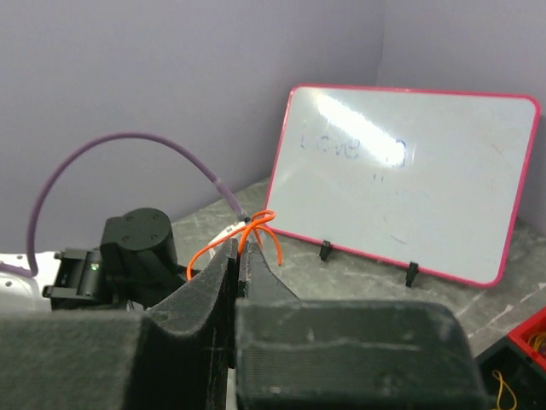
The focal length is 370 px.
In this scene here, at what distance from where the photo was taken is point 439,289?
628 mm

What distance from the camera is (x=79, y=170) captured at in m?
0.653

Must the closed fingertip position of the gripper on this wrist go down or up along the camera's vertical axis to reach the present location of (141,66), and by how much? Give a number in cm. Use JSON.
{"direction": "up", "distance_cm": 24.9}

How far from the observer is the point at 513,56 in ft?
1.956

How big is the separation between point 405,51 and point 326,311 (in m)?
0.867

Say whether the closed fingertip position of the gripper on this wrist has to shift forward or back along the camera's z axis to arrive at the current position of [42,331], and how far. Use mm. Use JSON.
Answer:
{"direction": "back", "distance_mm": 116}

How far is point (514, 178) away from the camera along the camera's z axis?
57.0 centimetres

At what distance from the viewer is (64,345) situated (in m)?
0.032

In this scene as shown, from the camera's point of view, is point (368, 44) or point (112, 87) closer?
point (112, 87)

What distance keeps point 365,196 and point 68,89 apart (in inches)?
20.65

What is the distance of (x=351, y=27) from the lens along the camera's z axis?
77.3cm

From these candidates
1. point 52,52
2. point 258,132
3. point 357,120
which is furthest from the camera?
point 258,132

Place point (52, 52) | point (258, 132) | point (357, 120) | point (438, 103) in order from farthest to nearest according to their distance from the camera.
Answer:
point (258, 132)
point (357, 120)
point (438, 103)
point (52, 52)

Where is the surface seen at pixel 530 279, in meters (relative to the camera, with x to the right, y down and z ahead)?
(0.420, 0.122, 0.619)

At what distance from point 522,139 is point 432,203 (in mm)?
157

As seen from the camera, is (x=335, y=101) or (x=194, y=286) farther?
(x=335, y=101)

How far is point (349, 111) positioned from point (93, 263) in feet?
1.666

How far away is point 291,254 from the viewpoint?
0.715 metres

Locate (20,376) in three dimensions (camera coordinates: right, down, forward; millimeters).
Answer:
(-21, 14, 30)

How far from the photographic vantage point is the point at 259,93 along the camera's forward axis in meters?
0.754

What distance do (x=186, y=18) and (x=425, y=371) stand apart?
669mm

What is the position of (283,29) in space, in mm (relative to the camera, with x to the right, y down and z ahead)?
(19, -331, 697)

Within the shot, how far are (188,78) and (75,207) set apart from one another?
32.5 cm

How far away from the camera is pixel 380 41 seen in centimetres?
83.4

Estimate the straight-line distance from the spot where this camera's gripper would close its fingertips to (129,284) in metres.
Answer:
0.284

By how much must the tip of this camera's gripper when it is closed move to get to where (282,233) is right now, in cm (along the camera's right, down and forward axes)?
(3.0, 3.8, 58.1)

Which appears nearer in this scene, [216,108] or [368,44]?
[216,108]
